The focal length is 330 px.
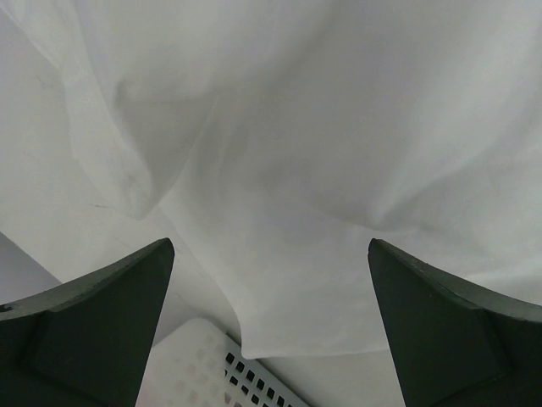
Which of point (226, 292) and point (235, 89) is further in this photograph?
point (226, 292)

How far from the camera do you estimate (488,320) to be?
0.07 m

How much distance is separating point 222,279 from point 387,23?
186 mm

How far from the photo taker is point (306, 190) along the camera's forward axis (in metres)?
0.17

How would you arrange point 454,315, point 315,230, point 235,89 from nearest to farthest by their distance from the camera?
point 454,315, point 235,89, point 315,230

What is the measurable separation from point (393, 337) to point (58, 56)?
0.23 meters

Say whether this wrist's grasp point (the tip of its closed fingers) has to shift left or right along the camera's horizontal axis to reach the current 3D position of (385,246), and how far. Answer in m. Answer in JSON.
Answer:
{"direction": "right", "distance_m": 0.047}

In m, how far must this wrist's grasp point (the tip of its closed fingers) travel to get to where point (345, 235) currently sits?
0.05

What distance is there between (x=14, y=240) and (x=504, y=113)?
0.45m

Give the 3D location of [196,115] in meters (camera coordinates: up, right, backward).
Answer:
(0.049, -0.040, -0.175)

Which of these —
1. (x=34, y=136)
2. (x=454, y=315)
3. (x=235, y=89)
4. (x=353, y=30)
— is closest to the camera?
(x=454, y=315)

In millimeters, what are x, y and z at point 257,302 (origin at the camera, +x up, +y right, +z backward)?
(-66, -11, -236)

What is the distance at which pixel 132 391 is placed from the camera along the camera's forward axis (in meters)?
0.11

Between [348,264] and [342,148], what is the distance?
67 millimetres

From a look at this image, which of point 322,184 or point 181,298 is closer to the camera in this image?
point 322,184

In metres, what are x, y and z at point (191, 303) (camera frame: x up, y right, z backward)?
(-0.079, -0.067, -0.275)

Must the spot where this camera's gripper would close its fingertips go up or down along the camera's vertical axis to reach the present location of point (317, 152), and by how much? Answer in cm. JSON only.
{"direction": "up", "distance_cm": 4.4}

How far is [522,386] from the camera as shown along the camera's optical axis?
0.201ft

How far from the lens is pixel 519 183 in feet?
0.42

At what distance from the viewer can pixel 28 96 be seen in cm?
22.4

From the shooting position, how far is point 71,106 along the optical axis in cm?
21.1

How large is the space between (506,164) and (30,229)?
39.3cm

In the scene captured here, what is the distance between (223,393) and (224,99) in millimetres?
192

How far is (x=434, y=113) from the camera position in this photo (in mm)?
128

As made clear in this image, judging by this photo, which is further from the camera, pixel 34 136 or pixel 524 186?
pixel 34 136

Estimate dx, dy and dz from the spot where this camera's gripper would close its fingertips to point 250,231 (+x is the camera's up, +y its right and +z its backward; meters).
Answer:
(0.003, -0.012, -0.054)

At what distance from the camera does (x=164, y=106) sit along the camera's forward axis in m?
0.17
